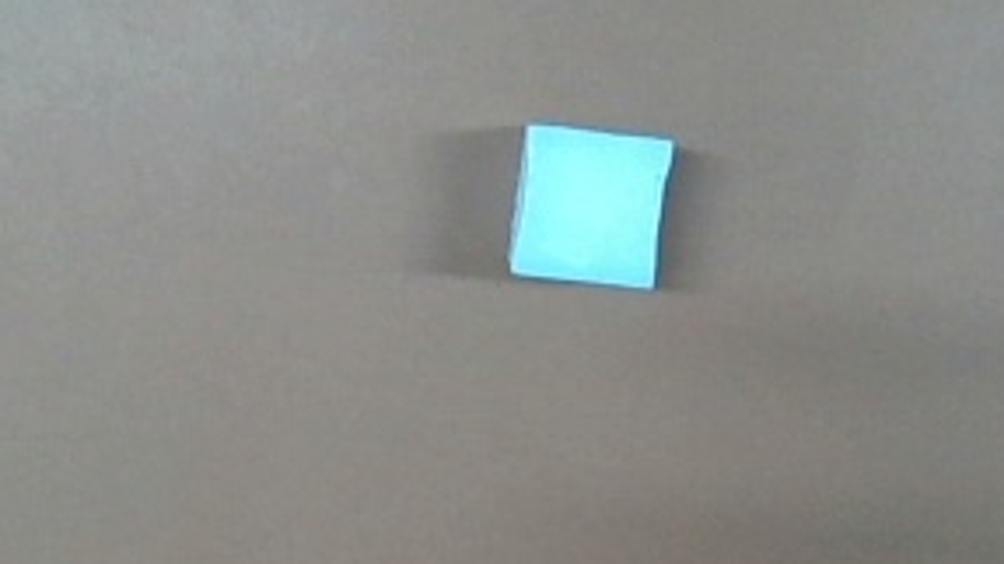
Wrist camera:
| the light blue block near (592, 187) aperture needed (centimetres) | 5.8 |
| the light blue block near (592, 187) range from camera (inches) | 22.2 |
